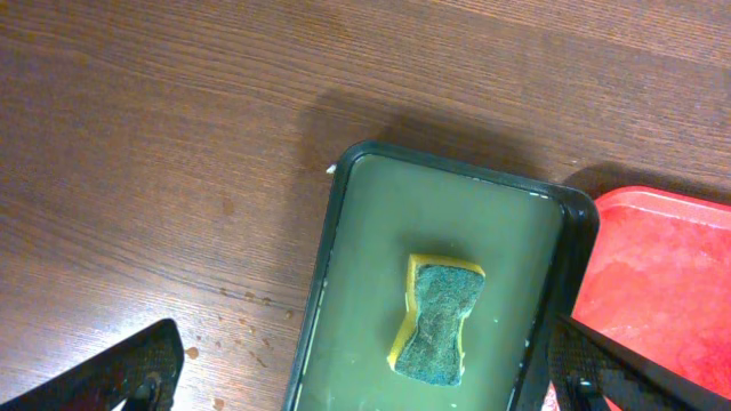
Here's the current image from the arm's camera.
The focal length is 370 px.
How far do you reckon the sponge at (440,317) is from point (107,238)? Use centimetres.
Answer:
28.0 cm
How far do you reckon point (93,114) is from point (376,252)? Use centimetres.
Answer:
25.9 cm
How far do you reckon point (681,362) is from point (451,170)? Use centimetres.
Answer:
24.8 cm
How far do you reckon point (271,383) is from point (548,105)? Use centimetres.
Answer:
32.3 cm
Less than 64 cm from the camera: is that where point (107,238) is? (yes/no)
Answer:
Yes
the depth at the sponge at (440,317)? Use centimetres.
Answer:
27.7 cm
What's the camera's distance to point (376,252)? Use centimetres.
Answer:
29.8 cm
